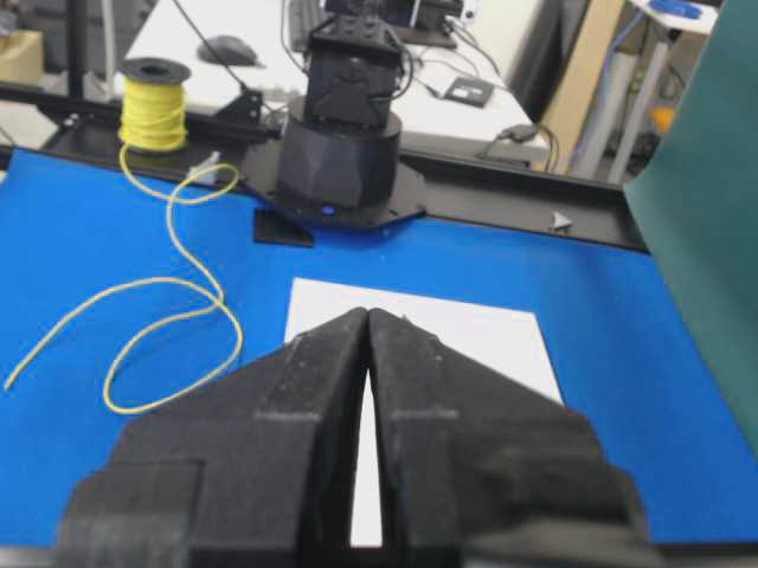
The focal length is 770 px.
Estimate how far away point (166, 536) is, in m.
0.07
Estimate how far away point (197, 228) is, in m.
0.70
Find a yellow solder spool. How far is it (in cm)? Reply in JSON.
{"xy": [156, 104], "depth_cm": 78.8}
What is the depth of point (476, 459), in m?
0.07
